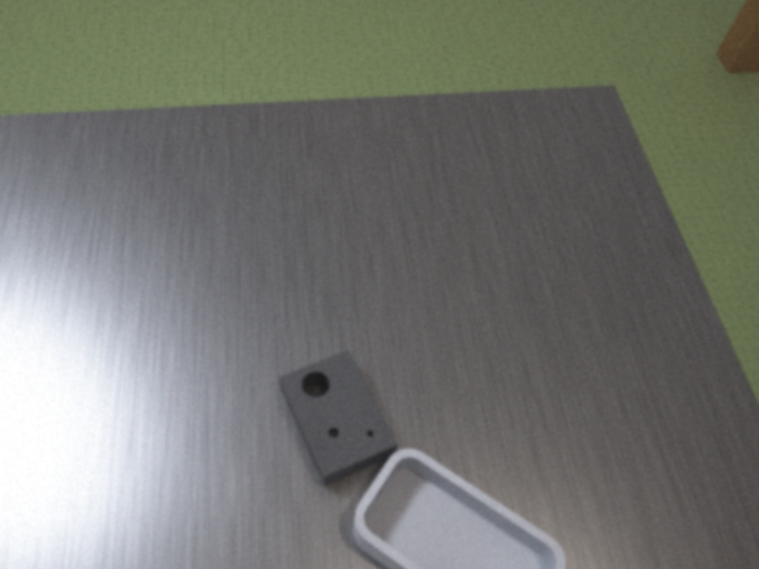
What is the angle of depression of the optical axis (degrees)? Approximately 57°.
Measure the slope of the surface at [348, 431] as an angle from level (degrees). Approximately 0°.
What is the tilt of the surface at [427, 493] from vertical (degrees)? Approximately 89°.
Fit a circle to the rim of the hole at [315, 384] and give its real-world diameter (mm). Approximately 18 millimetres.
